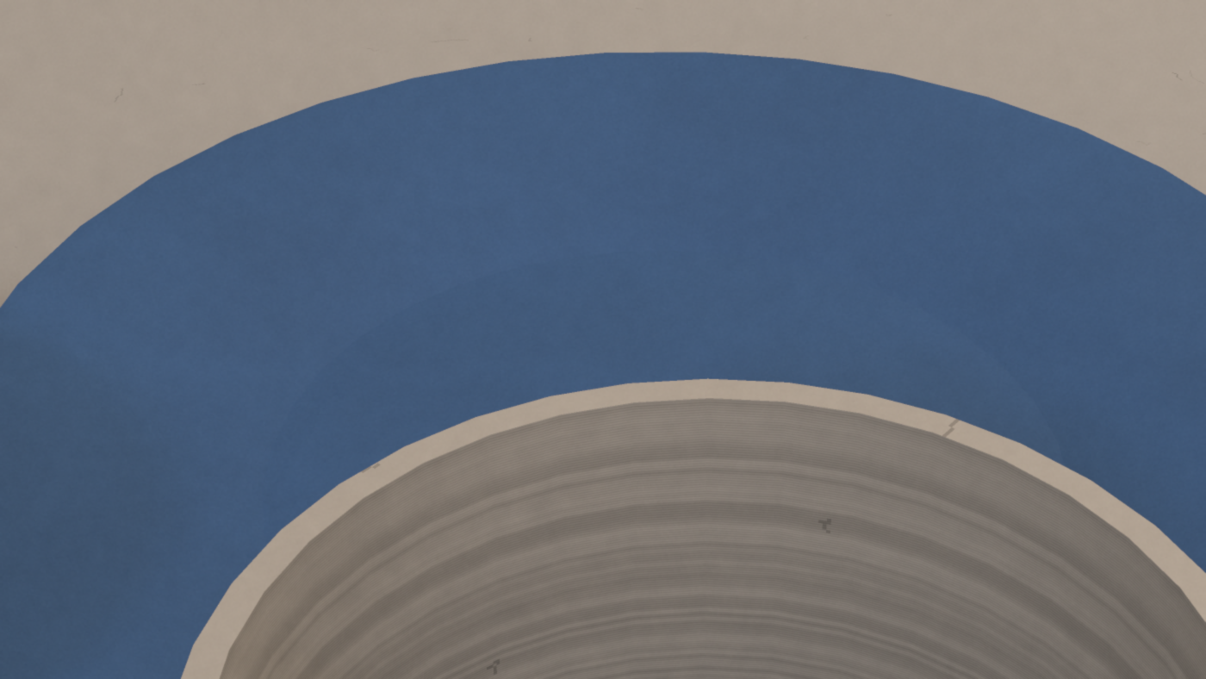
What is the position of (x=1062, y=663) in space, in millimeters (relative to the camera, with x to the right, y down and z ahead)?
(42, 29, 186)

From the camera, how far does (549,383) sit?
372 millimetres

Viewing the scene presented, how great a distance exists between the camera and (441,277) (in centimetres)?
39.9

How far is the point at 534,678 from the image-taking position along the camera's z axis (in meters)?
0.204

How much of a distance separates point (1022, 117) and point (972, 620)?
0.237m

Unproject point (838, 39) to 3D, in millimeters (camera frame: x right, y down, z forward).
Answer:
(56, -72, 491)

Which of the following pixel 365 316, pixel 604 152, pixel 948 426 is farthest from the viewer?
pixel 604 152

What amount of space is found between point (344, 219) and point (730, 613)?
215 millimetres

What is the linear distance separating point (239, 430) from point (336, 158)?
76mm

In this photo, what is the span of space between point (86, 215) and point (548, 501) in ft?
0.856

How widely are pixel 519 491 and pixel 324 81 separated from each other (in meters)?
0.301

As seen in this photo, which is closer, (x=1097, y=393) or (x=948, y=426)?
(x=948, y=426)

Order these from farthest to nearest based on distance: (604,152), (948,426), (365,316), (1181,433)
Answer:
(604,152)
(365,316)
(1181,433)
(948,426)

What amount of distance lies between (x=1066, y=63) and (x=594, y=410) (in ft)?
1.049

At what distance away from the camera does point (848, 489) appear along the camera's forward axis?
192 millimetres

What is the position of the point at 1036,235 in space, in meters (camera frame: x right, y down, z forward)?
(0.083, -0.020, 0.394)

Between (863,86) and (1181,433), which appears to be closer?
(1181,433)

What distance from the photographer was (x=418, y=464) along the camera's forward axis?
0.181 meters

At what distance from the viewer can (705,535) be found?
0.652ft

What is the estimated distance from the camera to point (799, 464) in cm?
19.2

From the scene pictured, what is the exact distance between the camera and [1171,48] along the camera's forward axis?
19.12 inches

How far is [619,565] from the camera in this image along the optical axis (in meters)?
0.200
